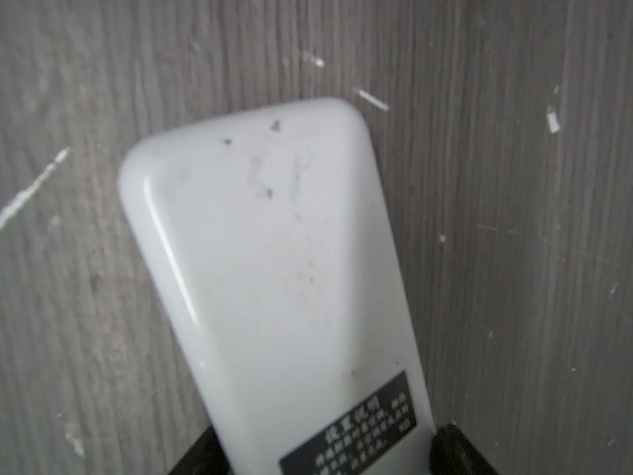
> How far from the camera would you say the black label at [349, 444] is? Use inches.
about 2.9 in
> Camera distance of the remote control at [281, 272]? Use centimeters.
about 6.9 cm
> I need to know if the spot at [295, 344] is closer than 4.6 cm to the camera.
no
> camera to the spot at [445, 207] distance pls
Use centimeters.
about 9.7 cm
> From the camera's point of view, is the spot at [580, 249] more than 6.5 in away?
no
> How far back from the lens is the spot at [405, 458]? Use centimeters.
about 8.0 cm
